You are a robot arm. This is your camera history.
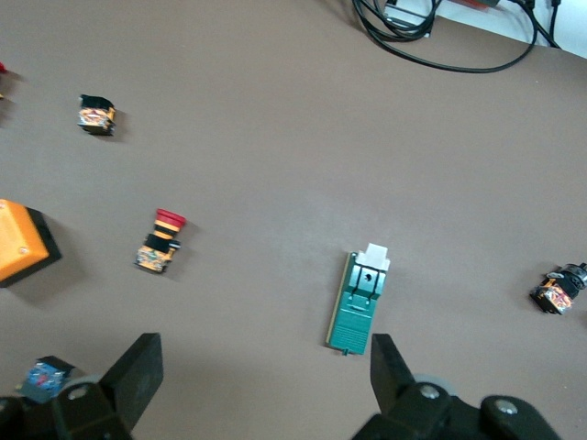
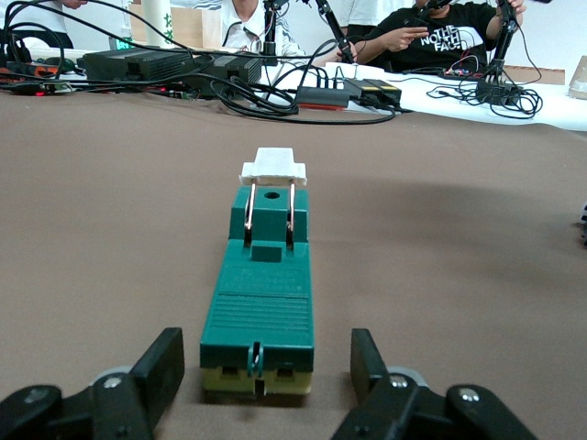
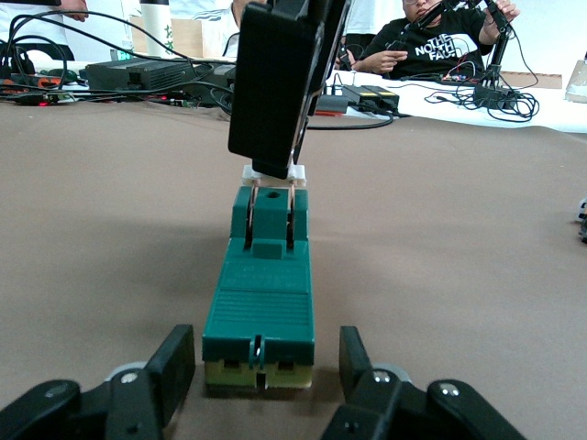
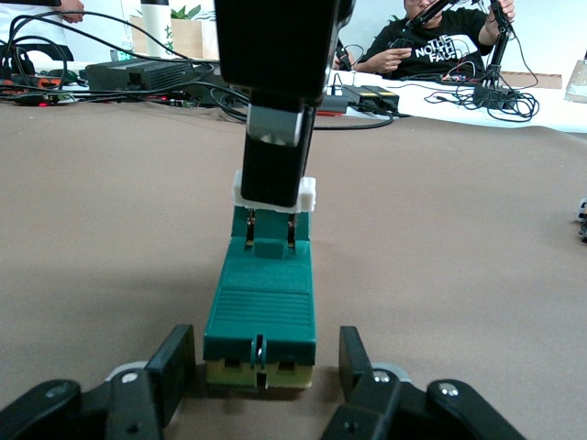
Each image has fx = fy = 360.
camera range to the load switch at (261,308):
6 inches
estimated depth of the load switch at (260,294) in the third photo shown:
6 inches
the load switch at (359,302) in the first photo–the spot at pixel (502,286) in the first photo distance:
8 inches
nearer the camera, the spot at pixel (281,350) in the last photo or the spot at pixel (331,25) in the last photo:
the spot at pixel (331,25) in the last photo
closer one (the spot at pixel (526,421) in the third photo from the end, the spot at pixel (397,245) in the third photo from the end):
the spot at pixel (526,421) in the third photo from the end
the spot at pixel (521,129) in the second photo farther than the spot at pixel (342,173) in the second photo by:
8 inches
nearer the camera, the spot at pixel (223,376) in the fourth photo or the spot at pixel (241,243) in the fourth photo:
the spot at pixel (223,376) in the fourth photo
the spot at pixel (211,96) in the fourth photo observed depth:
23 inches
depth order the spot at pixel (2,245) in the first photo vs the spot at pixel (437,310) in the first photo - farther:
the spot at pixel (437,310) in the first photo
